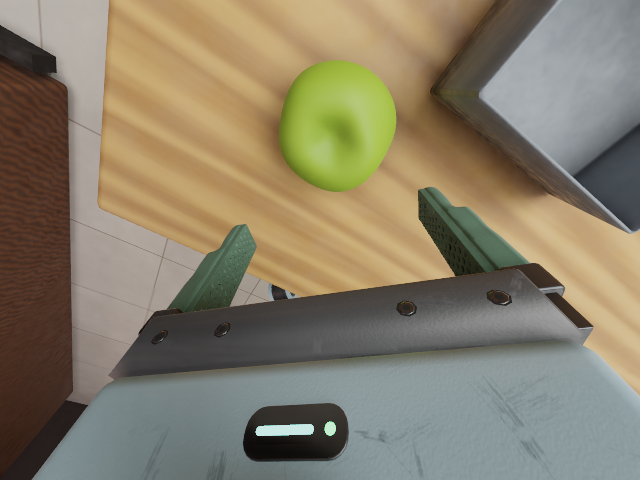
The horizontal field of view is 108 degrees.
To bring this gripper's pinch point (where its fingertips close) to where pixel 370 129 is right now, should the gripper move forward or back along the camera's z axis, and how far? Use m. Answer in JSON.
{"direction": "forward", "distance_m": 0.054}

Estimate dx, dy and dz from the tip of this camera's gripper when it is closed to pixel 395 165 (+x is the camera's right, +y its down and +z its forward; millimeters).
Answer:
(88, -81, 139)

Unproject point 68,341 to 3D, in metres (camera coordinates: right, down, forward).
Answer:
(-2.131, 0.860, 1.961)

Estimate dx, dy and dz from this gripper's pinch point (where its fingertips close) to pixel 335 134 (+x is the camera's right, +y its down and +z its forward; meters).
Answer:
(0.008, -0.087, 0.067)

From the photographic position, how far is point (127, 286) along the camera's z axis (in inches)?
63.97

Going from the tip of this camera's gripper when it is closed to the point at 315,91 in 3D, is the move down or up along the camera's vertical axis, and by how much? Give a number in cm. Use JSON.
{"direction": "up", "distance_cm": 11.0}

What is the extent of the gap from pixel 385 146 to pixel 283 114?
3.99 inches

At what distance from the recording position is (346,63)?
198 mm

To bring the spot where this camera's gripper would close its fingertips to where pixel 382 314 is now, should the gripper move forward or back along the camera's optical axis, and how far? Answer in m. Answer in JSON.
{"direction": "back", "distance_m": 0.095}

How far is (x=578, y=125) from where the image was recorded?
0.843ft

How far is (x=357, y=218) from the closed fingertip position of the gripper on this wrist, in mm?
190

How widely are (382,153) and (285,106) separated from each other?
0.331 ft

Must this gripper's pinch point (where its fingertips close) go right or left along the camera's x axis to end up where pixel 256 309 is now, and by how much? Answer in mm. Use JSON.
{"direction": "left", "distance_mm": 25}

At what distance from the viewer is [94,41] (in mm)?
878

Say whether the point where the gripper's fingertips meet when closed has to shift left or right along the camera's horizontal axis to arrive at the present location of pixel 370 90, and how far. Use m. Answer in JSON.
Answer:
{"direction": "right", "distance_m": 0.036}

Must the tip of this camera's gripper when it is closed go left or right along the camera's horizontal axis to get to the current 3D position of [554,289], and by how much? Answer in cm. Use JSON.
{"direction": "right", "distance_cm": 5.9}

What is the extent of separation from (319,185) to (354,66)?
4.23 inches

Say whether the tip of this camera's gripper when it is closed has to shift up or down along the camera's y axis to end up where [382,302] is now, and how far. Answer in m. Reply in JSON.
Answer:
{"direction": "down", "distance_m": 0.029}

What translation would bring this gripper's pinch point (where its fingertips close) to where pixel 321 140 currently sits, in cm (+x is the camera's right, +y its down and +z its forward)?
(-0.5, -8.2, 6.8)

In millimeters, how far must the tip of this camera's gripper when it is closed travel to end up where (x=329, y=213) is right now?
182
